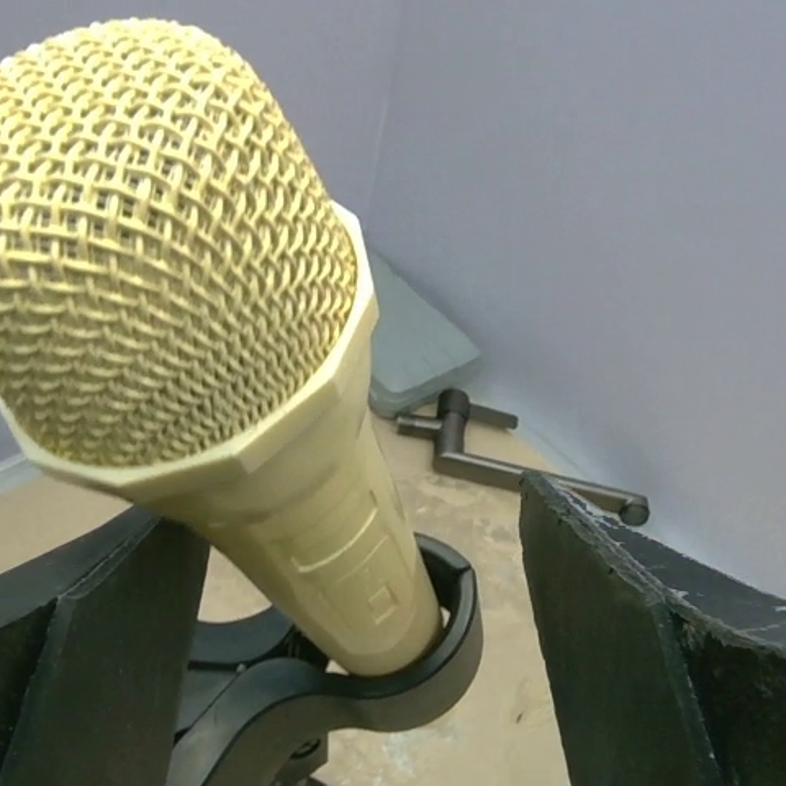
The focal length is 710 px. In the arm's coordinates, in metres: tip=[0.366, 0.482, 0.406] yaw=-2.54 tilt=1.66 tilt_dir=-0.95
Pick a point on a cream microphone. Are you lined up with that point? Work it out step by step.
Cream microphone: pixel (136, 246)
Where the gripper would land if lowered vertically: (331, 660)
Offset right in the image ~ -0.031 m
Offset up in the image ~ -0.037 m, after correcting for the viewing angle (in raw pixels, the point is above the landing spot)
Image right, in the arm's axes = (cos(yaw), sin(yaw)) = (cos(-2.54), sin(-2.54)) = (-0.824, -0.566)
Image up, in the arm's axes = (-sin(yaw), cos(yaw)) = (0.566, -0.824)
Move = offset right * image right + offset up * image up = -0.031 * (-0.824, -0.566) + (-0.037) * (0.566, -0.824) = (0.005, 0.048) m
Goal = tip + move = (0.366, 0.482) + (0.005, 0.048) = (0.371, 0.530) m
Length of the move = sqrt(0.005**2 + 0.048**2) = 0.048 m
Lined up (within 0.02 m)? 0.048 >= 0.02, so no
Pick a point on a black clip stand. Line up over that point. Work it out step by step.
Black clip stand: pixel (266, 700)
Where the gripper would land if lowered vertically: (331, 660)
Offset right in the image ~ -0.017 m
Offset up in the image ~ -0.012 m
Image right, in the arm's axes = (cos(yaw), sin(yaw)) = (cos(-2.54), sin(-2.54)) = (-0.824, -0.566)
Image up, in the arm's axes = (-sin(yaw), cos(yaw)) = (0.566, -0.824)
Move = offset right * image right + offset up * image up = -0.017 * (-0.824, -0.566) + (-0.012) * (0.566, -0.824) = (0.007, 0.020) m
Goal = tip + move = (0.366, 0.482) + (0.007, 0.020) = (0.373, 0.502) m
Length of the move = sqrt(0.007**2 + 0.020**2) = 0.021 m
Lined up to begin with (within 0.02 m)? 0.021 >= 0.02, so no
